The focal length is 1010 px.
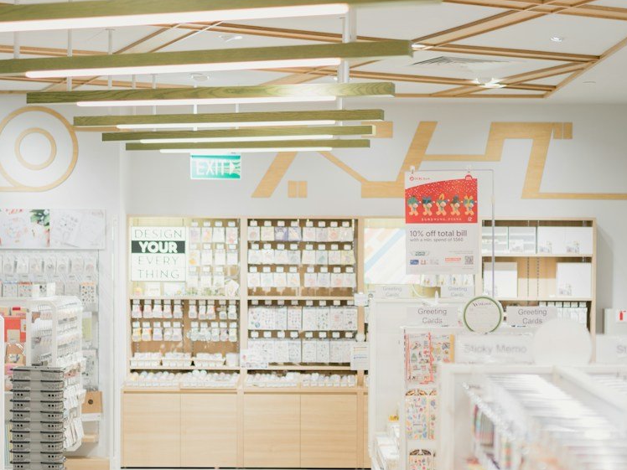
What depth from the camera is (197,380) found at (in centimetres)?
1013

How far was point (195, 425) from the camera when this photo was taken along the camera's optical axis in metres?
9.96

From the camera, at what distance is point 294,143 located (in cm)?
762

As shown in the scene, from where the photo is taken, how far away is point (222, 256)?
1039 centimetres

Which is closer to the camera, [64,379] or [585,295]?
[64,379]

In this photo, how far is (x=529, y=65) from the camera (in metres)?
8.46

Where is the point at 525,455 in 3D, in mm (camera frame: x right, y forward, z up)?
(540, 2523, -562)

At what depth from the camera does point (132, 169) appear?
10.5m

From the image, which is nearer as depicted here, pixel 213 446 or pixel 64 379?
pixel 64 379

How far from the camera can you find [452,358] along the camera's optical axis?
210 inches

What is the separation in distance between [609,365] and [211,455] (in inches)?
272

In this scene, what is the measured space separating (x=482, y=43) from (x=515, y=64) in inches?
36.9

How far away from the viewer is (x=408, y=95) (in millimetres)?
9949

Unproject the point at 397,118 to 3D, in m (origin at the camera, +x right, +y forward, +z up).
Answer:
(0.87, 10.44, 1.20)

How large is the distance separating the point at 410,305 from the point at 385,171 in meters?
3.28

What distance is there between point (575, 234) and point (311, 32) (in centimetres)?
428

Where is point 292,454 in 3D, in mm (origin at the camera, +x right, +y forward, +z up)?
(-200, 9864, -2163)

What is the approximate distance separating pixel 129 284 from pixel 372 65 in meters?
3.58

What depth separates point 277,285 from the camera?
1031cm

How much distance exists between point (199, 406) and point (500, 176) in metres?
3.83
